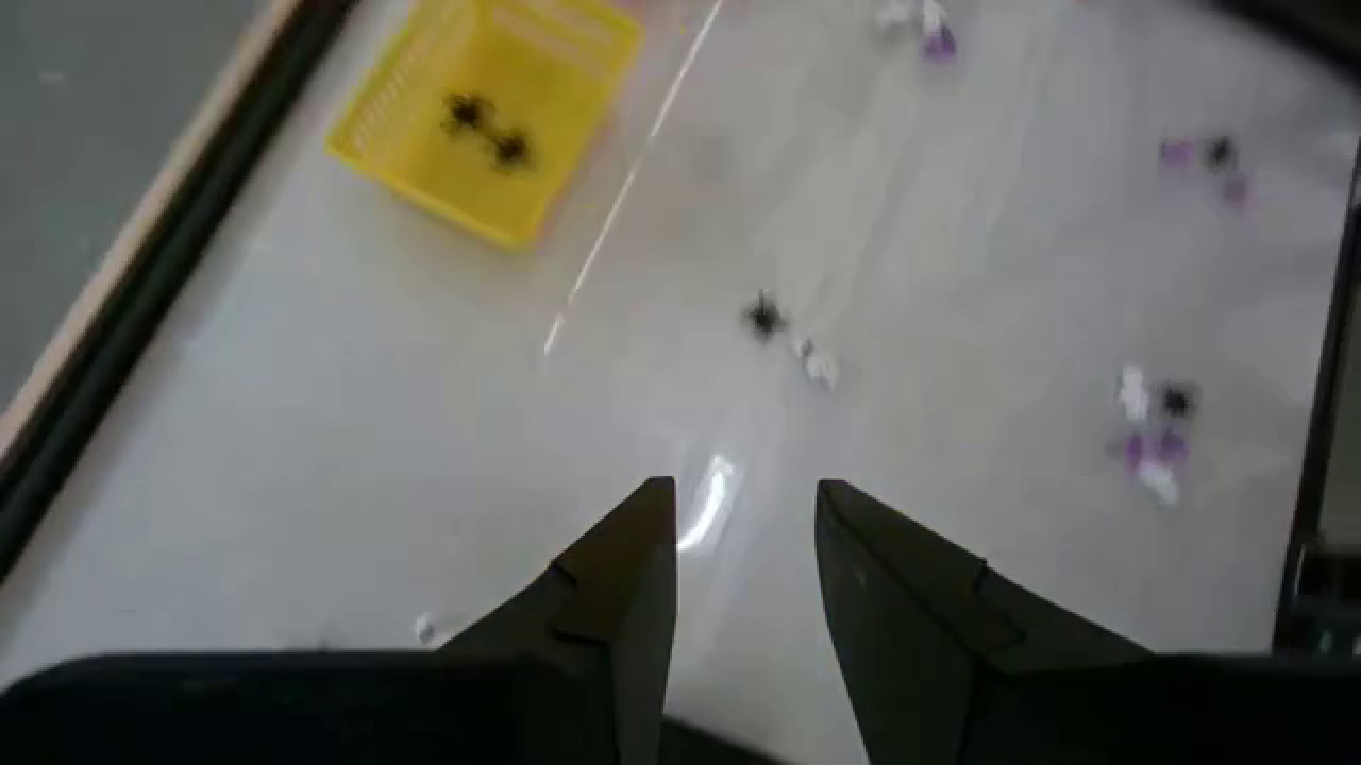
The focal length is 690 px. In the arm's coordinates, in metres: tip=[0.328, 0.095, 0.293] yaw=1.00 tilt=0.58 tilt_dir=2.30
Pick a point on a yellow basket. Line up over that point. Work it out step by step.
Yellow basket: pixel (494, 81)
Going straight down, the gripper lands at: (617, 529)
Error right in the image ≈ -0.082 m
Error up in the image ≈ 0.269 m
Image right, in the arm's axes = (cos(yaw), sin(yaw)) = (cos(1.00), sin(1.00)) = (0.540, 0.841)
Image up, in the arm's axes = (-sin(yaw), cos(yaw)) = (-0.841, 0.540)
Move = error right × image right + error up × image up = -0.082 × (0.540, 0.841) + 0.269 × (-0.841, 0.540) = (-0.271, 0.076) m
Target = tip + move = (0.328, 0.095) + (-0.271, 0.076) = (0.057, 0.171) m
Distance to move = √((-0.271)² + 0.076²) = 0.281 m
Lined up before moving (within 0.02 m)? 0.281 ≥ 0.02, so no
